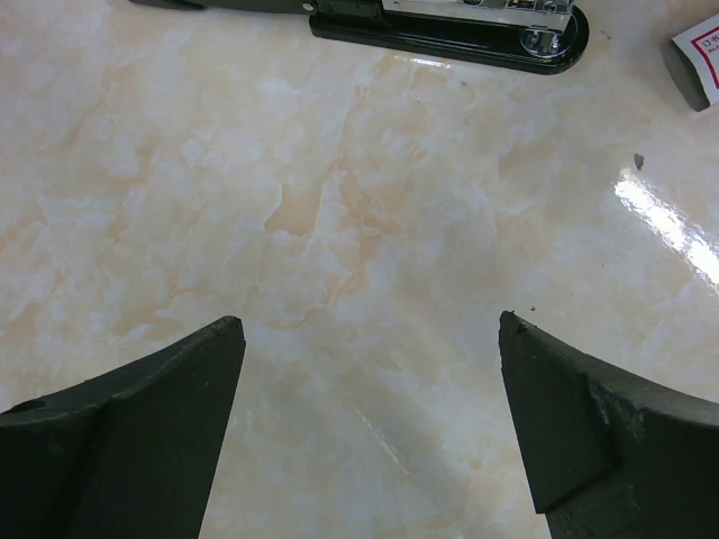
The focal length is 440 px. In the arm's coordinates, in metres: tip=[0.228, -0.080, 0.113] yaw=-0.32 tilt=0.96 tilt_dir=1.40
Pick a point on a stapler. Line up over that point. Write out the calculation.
Stapler: pixel (535, 36)
Going straight down, the gripper lands at: (407, 317)
Offset right in the image ≈ 0.071 m
Offset up in the image ≈ 0.145 m
Image right, in the arm's axes = (cos(yaw), sin(yaw)) = (cos(-0.32), sin(-0.32)) = (0.949, -0.315)
Image up, in the arm's axes = (-sin(yaw), cos(yaw)) = (0.315, 0.949)
Move = offset right * image right + offset up * image up = 0.071 * (0.949, -0.315) + 0.145 * (0.315, 0.949) = (0.113, 0.115) m
New position = tip + move = (0.228, -0.080) + (0.113, 0.115) = (0.341, 0.035) m
Length of the move = sqrt(0.113^2 + 0.115^2) = 0.161 m
Lined up to begin with (within 0.02 m)? 0.161 >= 0.02, so no
